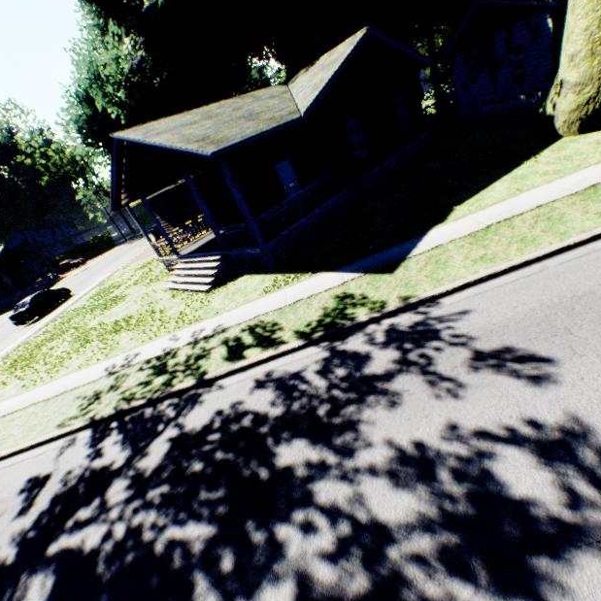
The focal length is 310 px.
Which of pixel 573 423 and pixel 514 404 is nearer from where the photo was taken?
pixel 573 423

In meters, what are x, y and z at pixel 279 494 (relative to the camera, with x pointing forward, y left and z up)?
(4.23, 0.29, -2.65)

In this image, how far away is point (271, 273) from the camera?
11860mm

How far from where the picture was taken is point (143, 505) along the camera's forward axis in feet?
16.3

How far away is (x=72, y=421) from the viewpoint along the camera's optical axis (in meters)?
7.97

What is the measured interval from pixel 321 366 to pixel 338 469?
2191 millimetres

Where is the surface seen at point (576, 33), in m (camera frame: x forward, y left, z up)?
(10.54, -9.33, 9.04)

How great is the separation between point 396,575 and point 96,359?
1189 cm

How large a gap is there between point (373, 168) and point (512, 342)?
517 inches

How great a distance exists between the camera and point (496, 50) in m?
20.2

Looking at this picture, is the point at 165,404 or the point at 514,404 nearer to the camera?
the point at 514,404

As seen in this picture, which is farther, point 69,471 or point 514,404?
point 69,471

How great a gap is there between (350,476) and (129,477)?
165 inches

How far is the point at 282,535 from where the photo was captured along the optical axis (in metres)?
3.77

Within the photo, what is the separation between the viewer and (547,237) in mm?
6685

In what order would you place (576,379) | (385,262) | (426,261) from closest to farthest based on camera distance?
1. (576,379)
2. (426,261)
3. (385,262)

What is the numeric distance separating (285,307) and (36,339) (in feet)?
58.7

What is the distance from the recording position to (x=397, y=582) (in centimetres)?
300

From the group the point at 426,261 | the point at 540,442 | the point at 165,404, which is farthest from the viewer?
the point at 426,261

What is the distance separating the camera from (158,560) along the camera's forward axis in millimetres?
4101

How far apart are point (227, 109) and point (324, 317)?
11.5 m

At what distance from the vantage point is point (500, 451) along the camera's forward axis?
3616mm

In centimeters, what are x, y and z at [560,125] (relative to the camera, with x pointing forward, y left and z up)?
(1184, -990, 665)
